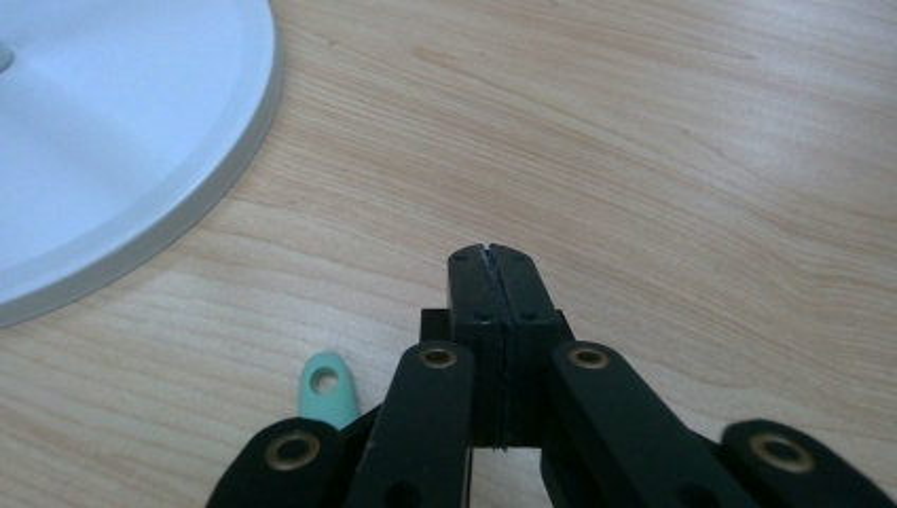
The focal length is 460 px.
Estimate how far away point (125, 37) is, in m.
0.177
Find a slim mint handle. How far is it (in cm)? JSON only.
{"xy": [328, 398], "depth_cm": 12.9}
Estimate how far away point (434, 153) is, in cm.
17.4
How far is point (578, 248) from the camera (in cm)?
15.8
